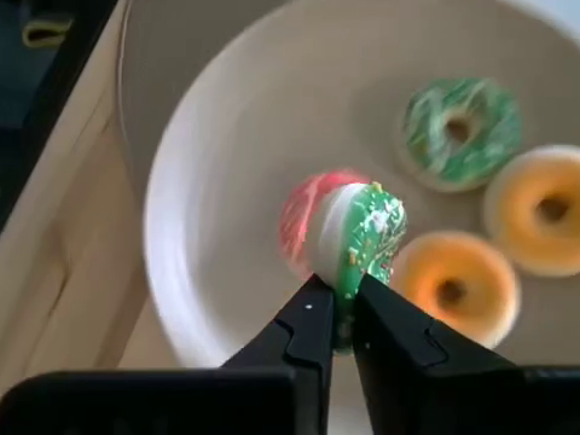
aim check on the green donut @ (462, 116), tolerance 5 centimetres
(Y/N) N.
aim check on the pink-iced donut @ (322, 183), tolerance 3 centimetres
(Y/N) Y.
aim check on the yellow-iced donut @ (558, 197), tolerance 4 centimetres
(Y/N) N.
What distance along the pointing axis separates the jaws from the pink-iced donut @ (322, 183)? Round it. About 6 centimetres.
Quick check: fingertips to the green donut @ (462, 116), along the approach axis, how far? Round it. Looks like 7 centimetres.
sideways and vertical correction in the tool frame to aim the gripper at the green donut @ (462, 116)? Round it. Go 5 centimetres to the right and 4 centimetres up.
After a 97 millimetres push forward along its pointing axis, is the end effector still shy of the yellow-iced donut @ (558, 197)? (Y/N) N.
